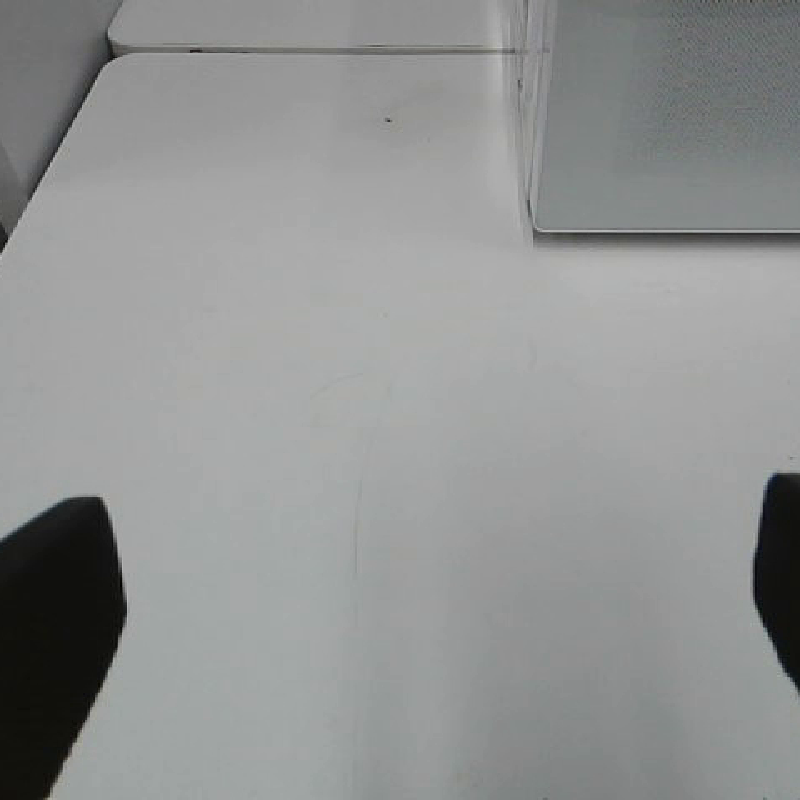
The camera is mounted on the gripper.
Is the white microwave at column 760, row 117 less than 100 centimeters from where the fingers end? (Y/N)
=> Y
